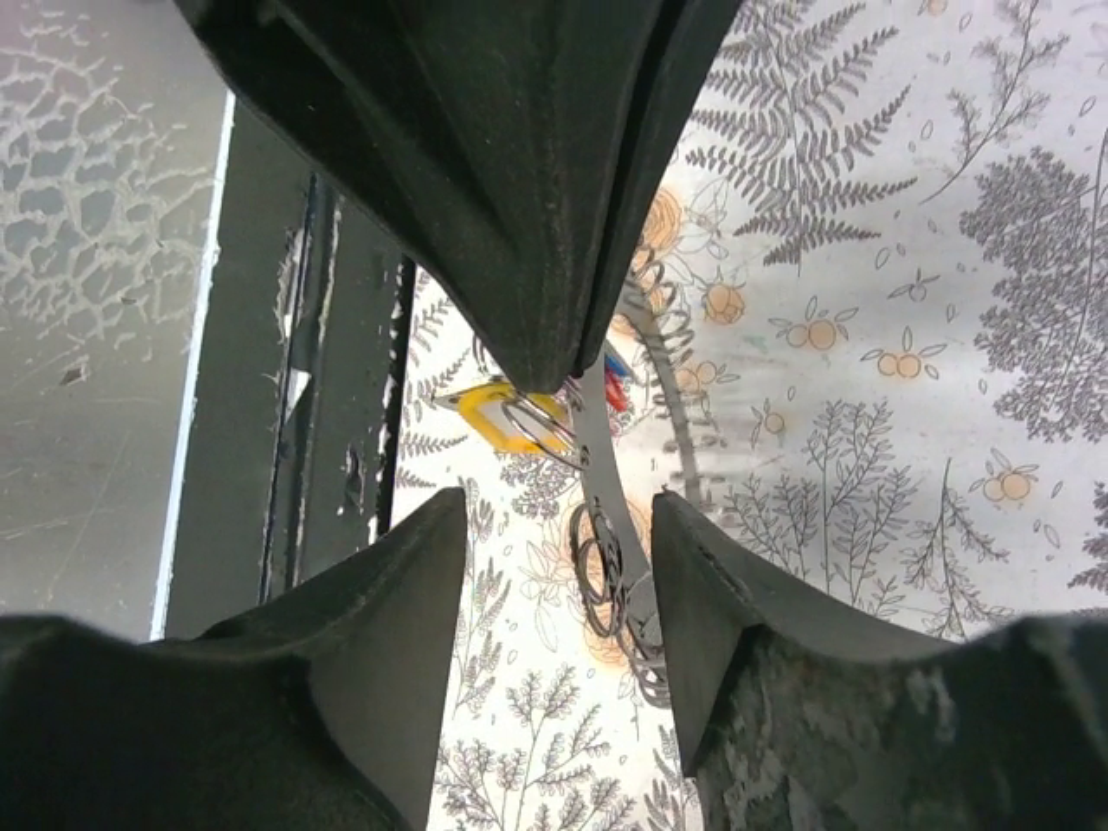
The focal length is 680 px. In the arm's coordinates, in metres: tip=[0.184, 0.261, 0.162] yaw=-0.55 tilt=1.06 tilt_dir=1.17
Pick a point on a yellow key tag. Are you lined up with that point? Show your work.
Yellow key tag: at (478, 405)
Going straight down, the gripper lands at: (655, 524)
Gap right in the picture ≈ -0.016 m
Gap up in the picture ≈ 0.022 m
Picture right, in the arm's axes = (cos(yaw), sin(yaw)) = (cos(-0.55), sin(-0.55)) = (0.853, -0.523)
Picture up, in the arm's axes = (-sin(yaw), cos(yaw)) = (0.523, 0.853)
Move = gap right × picture right + gap up × picture up = -0.016 × (0.853, -0.523) + 0.022 × (0.523, 0.853) = (-0.002, 0.027) m
New position = tip + move = (0.184, 0.261) + (-0.002, 0.027) = (0.182, 0.288) m
Distance to move = √((-0.002)² + 0.027²) = 0.027 m
Lined up (within 0.02 m)? 0.027 ≥ 0.02, so no
